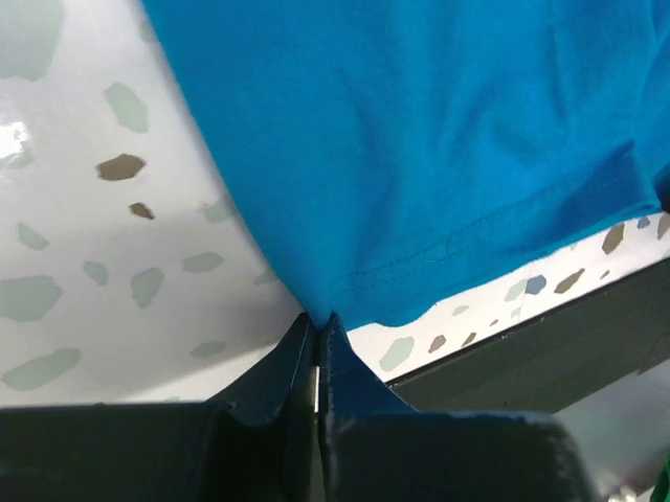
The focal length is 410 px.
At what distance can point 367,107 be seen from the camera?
0.370 feet

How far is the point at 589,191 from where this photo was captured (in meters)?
0.17

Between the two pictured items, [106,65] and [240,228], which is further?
[240,228]

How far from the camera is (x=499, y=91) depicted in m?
0.13

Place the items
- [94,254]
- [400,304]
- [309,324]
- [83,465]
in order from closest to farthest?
[83,465], [94,254], [309,324], [400,304]

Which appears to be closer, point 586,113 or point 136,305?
point 136,305

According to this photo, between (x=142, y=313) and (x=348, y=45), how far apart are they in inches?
3.76

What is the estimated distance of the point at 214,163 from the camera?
0.352ft

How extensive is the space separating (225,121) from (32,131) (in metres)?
0.04

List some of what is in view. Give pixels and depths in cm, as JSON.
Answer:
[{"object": "blue cloth", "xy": [419, 136], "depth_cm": 12.3}]

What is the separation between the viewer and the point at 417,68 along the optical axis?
0.11m

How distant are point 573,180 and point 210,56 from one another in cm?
14.5

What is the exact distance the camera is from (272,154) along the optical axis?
0.359ft

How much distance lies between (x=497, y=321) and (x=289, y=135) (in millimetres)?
149

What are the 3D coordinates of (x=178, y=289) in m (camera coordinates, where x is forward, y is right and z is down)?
(0.123, -0.049, 0.011)

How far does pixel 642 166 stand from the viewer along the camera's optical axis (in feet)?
0.56

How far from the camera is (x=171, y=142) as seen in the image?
0.328 feet

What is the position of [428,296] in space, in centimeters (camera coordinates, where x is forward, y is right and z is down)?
(16.0, 3.4, 1.6)
